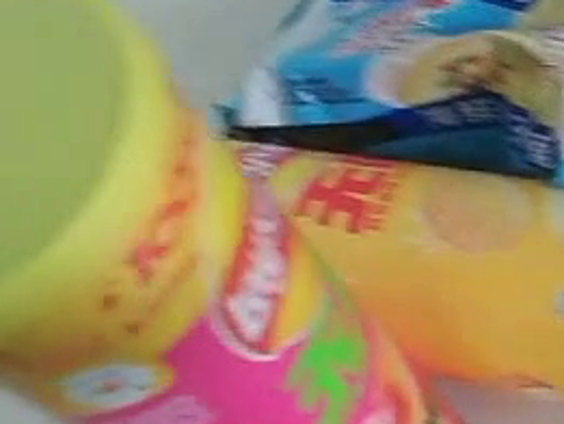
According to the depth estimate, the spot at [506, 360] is 0.302 meters from the camera.
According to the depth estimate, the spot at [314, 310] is 0.226 meters from the camera.
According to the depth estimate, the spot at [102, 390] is 0.193 meters from the camera.
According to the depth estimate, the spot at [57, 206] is 0.172 meters from the camera.
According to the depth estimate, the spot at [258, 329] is 0.208 meters from the camera.
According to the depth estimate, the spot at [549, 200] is 0.310 meters from the camera.
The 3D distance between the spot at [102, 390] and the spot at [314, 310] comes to 0.052 meters.
